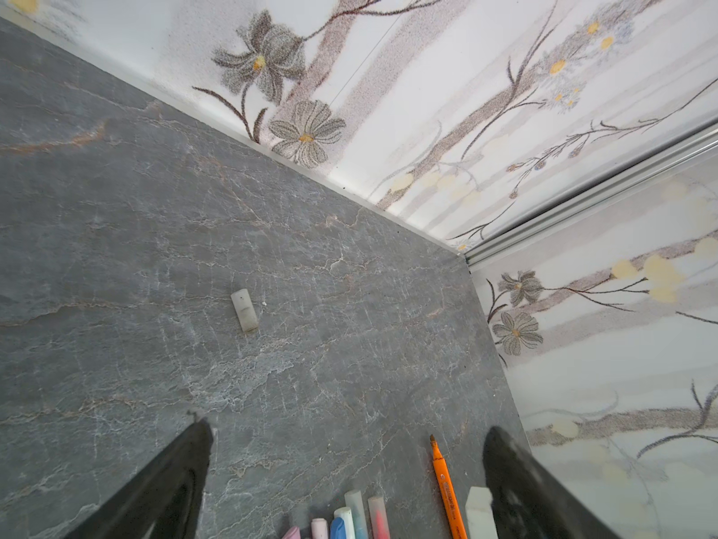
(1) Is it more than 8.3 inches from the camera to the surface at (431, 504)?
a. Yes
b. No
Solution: a
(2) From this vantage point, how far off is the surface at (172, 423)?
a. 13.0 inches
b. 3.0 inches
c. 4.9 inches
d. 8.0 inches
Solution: d
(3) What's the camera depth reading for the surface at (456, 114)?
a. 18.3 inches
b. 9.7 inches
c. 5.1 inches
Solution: a
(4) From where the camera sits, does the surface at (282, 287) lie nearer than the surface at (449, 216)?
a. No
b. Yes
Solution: b
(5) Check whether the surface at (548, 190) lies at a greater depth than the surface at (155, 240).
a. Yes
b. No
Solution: a
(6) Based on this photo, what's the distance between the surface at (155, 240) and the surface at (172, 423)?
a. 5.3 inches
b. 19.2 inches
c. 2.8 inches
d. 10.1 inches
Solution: a
